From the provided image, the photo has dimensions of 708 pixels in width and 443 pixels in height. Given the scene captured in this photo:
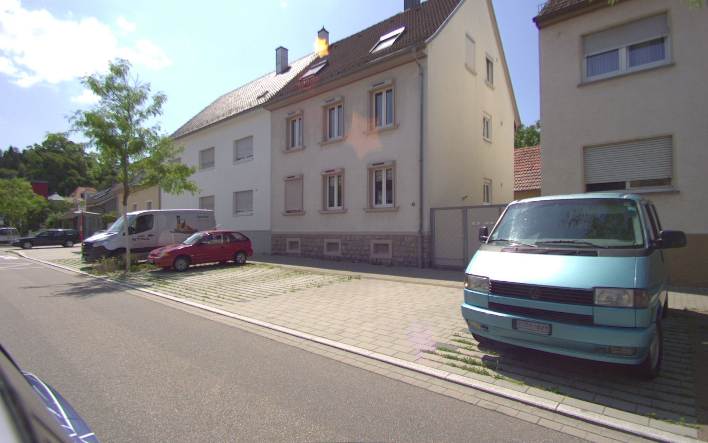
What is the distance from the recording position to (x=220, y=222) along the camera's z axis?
21422mm

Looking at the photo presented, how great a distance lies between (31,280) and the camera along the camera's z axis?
11717 mm

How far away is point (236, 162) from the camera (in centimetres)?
2081

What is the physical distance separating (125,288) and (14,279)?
538 cm

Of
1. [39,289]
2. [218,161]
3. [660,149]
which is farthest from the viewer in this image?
[218,161]

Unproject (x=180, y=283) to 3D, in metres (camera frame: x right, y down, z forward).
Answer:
(-4.87, 1.78, 10.65)

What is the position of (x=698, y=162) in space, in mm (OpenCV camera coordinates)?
(7677, -1215, 8060)

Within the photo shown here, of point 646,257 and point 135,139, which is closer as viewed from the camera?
point 646,257

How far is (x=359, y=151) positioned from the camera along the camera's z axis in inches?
572

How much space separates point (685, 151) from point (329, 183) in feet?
37.3

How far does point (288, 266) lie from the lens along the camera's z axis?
14.6m

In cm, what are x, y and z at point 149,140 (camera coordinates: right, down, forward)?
(-673, -261, 1242)

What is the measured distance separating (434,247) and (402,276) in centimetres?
188

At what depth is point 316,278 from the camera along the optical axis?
11.2 m

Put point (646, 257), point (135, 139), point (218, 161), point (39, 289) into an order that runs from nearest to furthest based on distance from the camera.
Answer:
1. point (646, 257)
2. point (39, 289)
3. point (135, 139)
4. point (218, 161)

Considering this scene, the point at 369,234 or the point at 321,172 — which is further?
the point at 321,172

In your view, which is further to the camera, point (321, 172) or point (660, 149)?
point (321, 172)

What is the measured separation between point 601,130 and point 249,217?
15548mm

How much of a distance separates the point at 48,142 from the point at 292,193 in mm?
8990

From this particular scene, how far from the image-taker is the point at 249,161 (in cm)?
1991

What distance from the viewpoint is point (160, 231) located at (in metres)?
15.6

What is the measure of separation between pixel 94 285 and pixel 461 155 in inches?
518

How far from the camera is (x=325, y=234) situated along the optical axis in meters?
15.7
